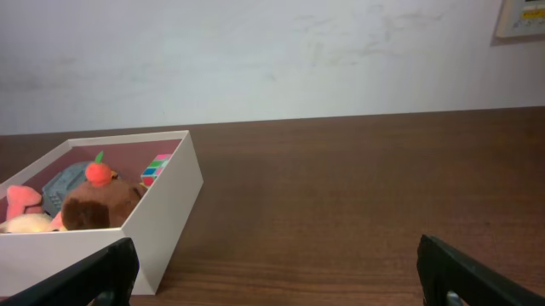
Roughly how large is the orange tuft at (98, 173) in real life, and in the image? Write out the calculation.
Actual span ≈ 2.2 cm
Opposite edges: (98, 163), (98, 186)
Span in the image = 186 - 163 = 23 px
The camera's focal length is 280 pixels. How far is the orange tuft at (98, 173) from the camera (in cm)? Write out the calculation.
Distance from the camera = focal length × actual span / span in the image = 280 × 2.2 / 23 = 26.8 cm
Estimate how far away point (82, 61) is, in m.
0.612
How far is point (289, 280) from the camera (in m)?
0.275
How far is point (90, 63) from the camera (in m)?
0.612
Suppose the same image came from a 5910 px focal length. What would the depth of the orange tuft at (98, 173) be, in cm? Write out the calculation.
Distance from the camera = focal length × actual span / span in the image = 5910 × 2.2 / 23 = 565.3 cm
